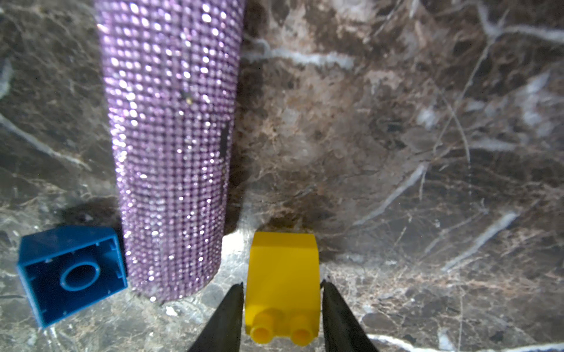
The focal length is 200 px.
If the glittery pink microphone were in the middle of the frame, which direction, right or left, would the camera turn to put the yellow lego brick at 283,299 there instead?
=> right
Advising a photographer using on-camera flash on two matching objects: which risks being underexposed, the yellow lego brick at 283,299 or the glittery pink microphone?
=> the yellow lego brick
Seen from the camera, does reaching the blue brick at 71,269 from its right put the hand between the yellow lego brick at 283,299 and the blue brick at 71,269?
=> yes
If the blue brick at 71,269 were dragged vertically to the bottom of the photo, would the bottom-left quarter contain it?
=> yes
In a depth map from this camera where larger values mean farther, would the glittery pink microphone have a larger value than the yellow lego brick at 283,299?
=> no
Which of the glittery pink microphone or the yellow lego brick at 283,299 survives longer if the picture is cropped upward from its bottom?
=> the glittery pink microphone
